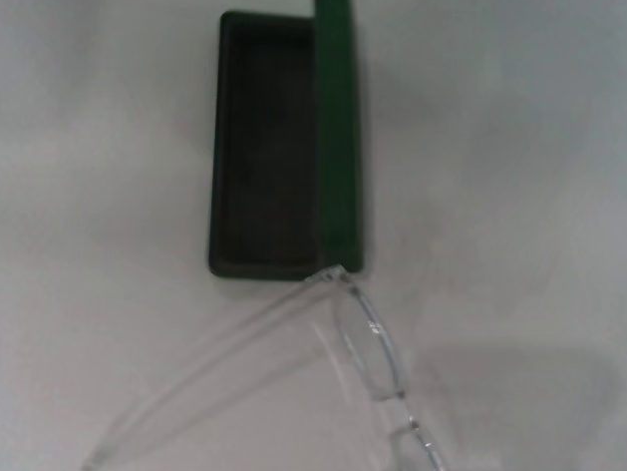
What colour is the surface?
Light grey

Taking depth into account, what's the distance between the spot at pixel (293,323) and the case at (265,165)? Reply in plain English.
approx 0.092 metres

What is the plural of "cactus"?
Cacti or cactuses

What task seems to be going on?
It looks like the glasses are to be put into the open case.

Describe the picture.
A pair of clear-framed glasses lies beside an open green case on a pale surface.

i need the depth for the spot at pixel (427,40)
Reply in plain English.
Close to 0.393 metres.

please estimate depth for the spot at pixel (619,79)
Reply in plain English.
Maybe 0.410 metres.

